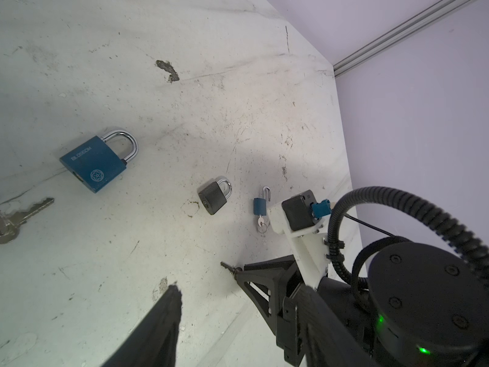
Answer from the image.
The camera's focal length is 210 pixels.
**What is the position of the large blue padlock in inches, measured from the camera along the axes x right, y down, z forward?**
(-5.2, -0.5, 7.3)

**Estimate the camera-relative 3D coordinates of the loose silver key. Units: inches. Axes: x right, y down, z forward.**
(-6.9, 1.1, 6.1)

